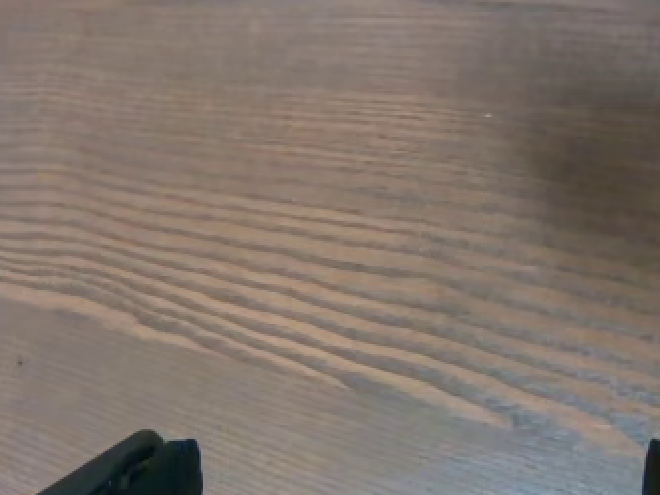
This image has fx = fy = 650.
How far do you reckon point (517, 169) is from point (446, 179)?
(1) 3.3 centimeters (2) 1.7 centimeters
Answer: (1)
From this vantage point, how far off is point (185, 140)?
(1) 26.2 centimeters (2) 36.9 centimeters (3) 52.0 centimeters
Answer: (2)
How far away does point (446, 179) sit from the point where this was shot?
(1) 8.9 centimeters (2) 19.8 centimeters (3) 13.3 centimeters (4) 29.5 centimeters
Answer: (4)
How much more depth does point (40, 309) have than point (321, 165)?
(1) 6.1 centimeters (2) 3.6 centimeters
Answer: (1)
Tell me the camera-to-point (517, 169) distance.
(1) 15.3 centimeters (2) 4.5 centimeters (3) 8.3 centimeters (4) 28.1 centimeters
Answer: (4)
